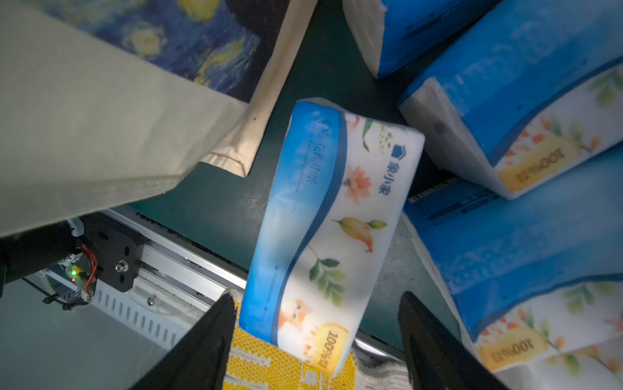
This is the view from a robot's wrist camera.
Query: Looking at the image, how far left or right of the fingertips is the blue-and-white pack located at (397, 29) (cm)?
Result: right by 4.4 cm
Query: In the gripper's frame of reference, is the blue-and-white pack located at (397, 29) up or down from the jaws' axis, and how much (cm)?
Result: up by 10.6 cm
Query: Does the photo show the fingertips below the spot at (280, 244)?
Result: yes
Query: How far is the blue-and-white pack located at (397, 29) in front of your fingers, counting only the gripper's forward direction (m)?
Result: approx. 0.074 m
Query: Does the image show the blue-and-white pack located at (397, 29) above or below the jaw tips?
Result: above
